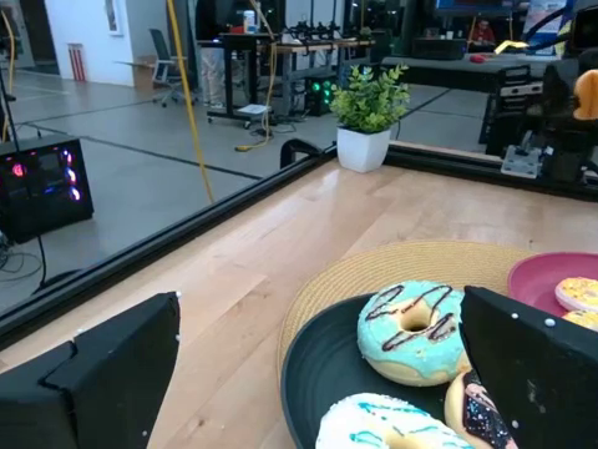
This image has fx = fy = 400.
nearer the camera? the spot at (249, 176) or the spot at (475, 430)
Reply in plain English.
The spot at (475, 430) is closer to the camera.
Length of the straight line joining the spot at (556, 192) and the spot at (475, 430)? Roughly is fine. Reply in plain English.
About 533 mm.
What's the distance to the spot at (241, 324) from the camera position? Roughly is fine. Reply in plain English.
I'd estimate 332 mm.
